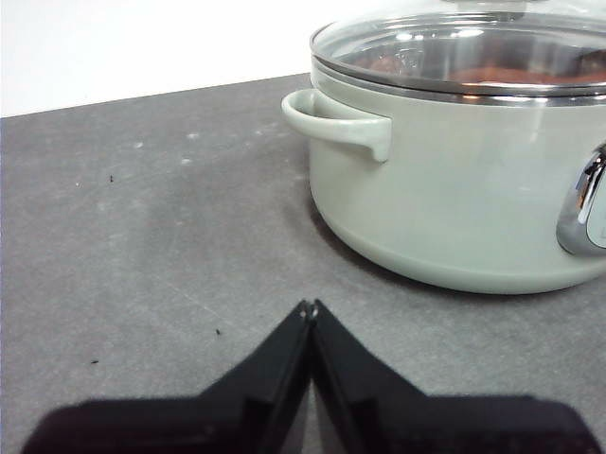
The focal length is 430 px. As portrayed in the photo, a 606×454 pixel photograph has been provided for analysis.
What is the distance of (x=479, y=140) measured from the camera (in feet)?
0.682

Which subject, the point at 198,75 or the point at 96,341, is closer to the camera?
the point at 96,341

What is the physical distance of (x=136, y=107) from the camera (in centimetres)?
64.3

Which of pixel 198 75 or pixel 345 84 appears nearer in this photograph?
pixel 345 84

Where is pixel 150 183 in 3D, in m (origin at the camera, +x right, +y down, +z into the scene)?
(-0.164, -0.046, 0.443)

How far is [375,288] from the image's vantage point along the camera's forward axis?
0.298 metres

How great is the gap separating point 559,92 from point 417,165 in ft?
0.231

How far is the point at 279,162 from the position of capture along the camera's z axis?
0.467 metres

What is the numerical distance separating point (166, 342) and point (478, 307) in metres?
0.199

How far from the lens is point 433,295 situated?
288mm

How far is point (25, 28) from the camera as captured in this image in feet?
1.943

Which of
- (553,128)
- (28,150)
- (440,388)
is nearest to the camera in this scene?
(553,128)

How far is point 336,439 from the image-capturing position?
0.087 m

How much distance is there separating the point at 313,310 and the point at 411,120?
13.3cm

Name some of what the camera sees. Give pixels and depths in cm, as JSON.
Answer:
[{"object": "pot", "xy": [454, 189], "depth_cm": 22.5}]

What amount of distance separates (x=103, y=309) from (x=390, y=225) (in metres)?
0.200

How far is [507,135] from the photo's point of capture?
0.203 metres

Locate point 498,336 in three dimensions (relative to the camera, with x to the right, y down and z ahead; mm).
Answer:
(112, 65, 258)
